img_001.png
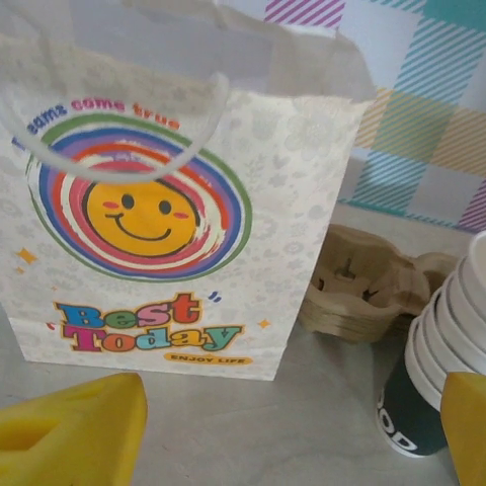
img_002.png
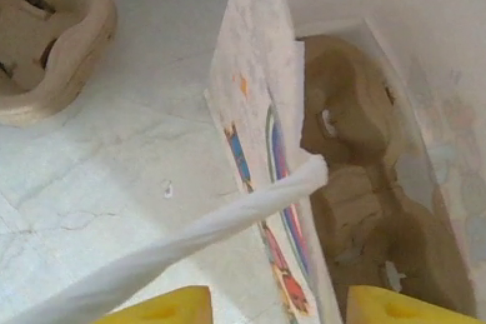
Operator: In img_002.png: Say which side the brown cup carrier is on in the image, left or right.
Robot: left
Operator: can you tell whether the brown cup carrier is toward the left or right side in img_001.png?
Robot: right
